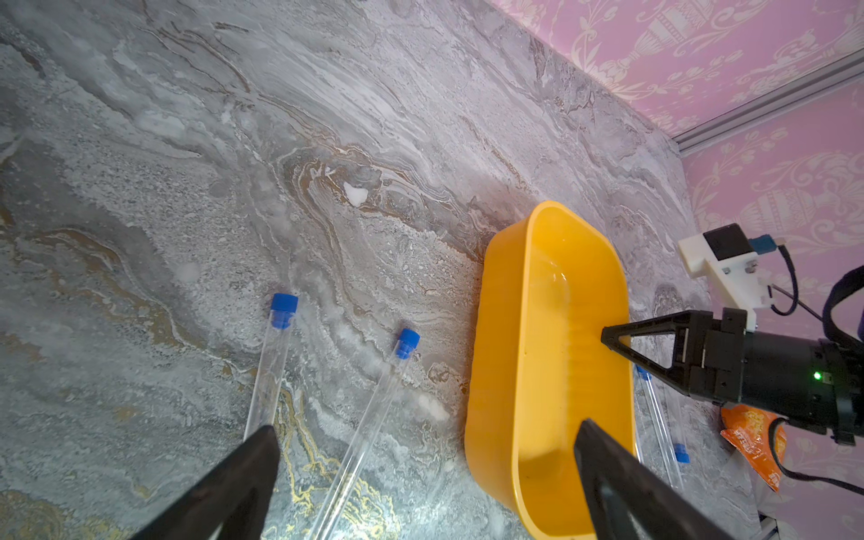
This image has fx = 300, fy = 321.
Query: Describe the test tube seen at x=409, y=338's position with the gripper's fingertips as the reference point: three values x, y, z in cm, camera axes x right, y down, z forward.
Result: (-1.5, 0.3, 14.3)
